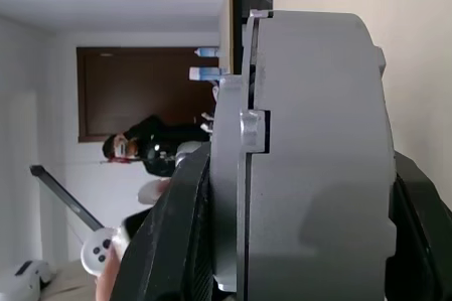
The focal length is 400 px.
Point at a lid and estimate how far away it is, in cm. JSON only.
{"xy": [227, 157], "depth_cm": 7.6}
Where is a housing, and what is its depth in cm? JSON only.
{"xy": [320, 108], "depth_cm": 7.1}
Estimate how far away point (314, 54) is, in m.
0.08
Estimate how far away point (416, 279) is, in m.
0.06
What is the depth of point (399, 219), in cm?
7.3
